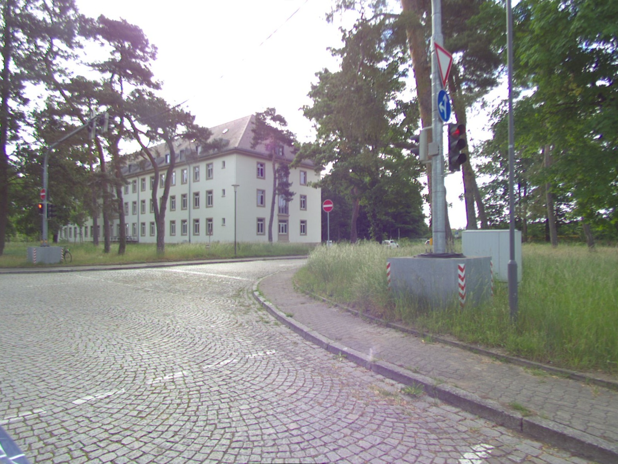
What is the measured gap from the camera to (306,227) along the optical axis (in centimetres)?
5592

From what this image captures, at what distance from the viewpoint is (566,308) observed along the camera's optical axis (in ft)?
18.5

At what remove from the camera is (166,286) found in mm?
13051

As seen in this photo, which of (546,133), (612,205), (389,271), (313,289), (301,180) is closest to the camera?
(389,271)

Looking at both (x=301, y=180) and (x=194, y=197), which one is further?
(x=301, y=180)

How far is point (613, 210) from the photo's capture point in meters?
17.0

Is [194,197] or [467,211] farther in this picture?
[194,197]

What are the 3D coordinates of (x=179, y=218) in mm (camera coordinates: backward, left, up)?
(-53510, 18247, 1835)

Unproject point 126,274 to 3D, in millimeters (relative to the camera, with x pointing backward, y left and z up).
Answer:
(-17041, 8241, -1854)

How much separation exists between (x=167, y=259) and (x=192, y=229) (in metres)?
27.4

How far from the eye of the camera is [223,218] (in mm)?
47352

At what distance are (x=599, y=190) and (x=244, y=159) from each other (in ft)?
124

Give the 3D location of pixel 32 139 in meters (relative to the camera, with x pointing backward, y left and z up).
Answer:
(-27.37, 20.30, 6.61)

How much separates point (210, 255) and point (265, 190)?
75.6ft

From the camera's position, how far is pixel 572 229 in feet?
265

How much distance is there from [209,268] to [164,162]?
4197cm

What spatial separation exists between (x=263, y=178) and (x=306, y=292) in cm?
4042

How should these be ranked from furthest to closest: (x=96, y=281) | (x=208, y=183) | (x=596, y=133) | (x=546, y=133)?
(x=208, y=183)
(x=546, y=133)
(x=596, y=133)
(x=96, y=281)

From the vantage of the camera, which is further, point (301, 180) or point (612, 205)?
point (301, 180)

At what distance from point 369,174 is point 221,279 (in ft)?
36.8

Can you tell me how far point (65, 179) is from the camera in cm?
2374

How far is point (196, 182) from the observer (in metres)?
51.0

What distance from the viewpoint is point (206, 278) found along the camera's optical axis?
15509 millimetres
